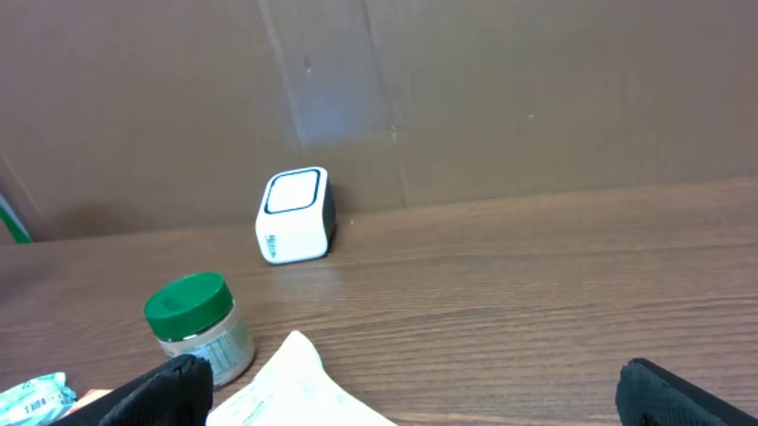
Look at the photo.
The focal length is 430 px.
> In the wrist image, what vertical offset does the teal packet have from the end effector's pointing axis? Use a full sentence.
The TCP, moving up or down in the tool frame to center on the teal packet, needs to go 0.217 m down.
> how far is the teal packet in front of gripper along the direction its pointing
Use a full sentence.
The along-axis distance from the fingertips to the teal packet works out to 0.191 m.
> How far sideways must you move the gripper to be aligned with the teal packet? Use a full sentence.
Centering the tool tip on the teal packet calls for a sideways translation of 0.323 m to the left.
